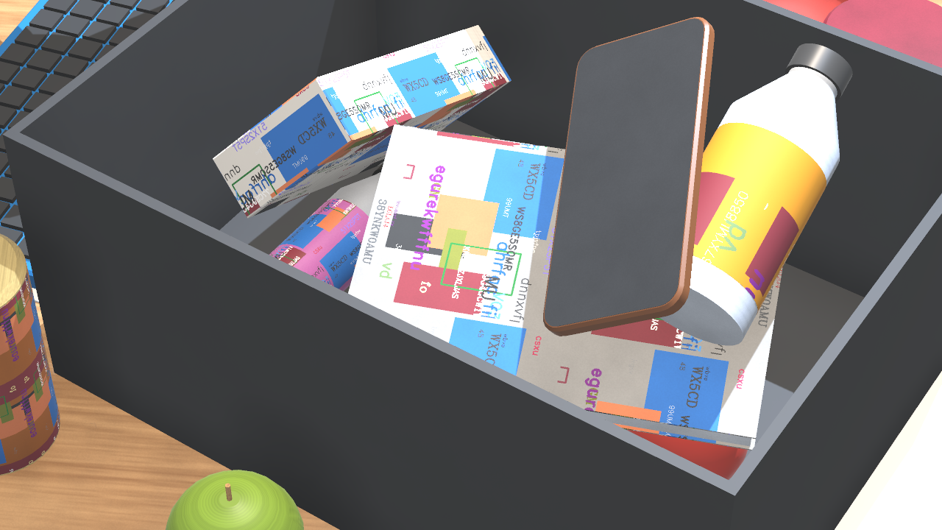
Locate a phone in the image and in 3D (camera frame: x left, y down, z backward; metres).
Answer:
(631, 180), at (-0.076, -0.040, -0.935)

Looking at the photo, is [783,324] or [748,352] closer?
[748,352]

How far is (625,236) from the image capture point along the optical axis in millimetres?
921

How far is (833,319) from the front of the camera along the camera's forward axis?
1098mm

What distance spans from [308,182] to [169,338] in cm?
12.7

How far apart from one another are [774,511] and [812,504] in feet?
0.217

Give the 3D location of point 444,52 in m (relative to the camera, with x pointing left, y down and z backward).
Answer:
(0.014, -0.117, -1.093)

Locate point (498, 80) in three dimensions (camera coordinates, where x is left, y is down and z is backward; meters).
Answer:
(-0.016, -0.104, -1.117)

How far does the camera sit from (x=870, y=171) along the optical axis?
1051 millimetres

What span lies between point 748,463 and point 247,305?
0.829 ft

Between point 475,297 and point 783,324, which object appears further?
point 783,324

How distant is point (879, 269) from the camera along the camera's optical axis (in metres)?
1.090

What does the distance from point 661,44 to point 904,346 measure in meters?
0.188

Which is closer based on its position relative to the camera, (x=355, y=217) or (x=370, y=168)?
(x=355, y=217)

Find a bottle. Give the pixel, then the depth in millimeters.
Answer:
(761, 192), 917 millimeters

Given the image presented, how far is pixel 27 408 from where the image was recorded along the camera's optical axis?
0.998 meters

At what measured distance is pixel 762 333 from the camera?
3.125ft

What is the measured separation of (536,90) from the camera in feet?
3.813

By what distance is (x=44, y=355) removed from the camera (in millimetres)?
1003
